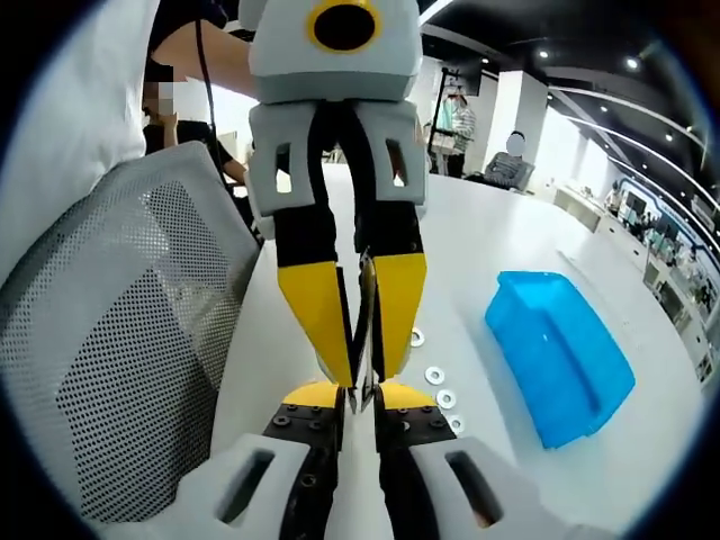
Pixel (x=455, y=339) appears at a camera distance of 0.196 m.
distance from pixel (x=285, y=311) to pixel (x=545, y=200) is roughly 3.390 m
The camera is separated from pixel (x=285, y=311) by 0.202 m.
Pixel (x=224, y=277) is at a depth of 0.221 m.
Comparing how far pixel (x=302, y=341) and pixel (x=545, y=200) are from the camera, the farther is pixel (x=545, y=200).
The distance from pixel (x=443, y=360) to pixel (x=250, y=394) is 0.150 m.
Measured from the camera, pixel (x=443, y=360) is 0.177 m away.
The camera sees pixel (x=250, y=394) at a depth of 0.136 m.
